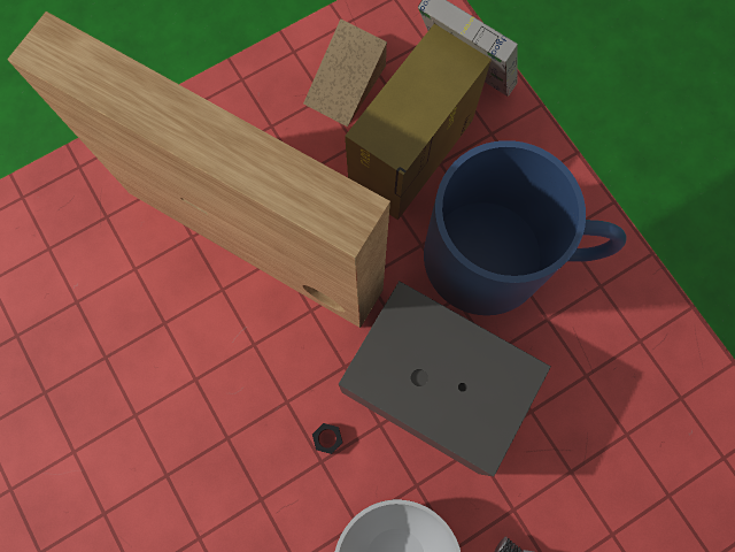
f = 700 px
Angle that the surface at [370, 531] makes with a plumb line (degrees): 45
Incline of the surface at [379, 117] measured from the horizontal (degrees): 0
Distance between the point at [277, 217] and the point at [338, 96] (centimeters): 23.9
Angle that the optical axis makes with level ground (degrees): 75
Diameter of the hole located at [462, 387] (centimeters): 0.6
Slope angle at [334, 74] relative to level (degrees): 29
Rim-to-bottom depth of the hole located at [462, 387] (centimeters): 0.8
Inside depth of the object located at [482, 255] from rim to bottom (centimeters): 10.0
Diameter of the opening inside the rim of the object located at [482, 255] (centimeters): 8.5
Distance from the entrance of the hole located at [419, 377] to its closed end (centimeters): 0.3
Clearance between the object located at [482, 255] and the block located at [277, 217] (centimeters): 3.5
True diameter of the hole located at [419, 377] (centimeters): 1.1
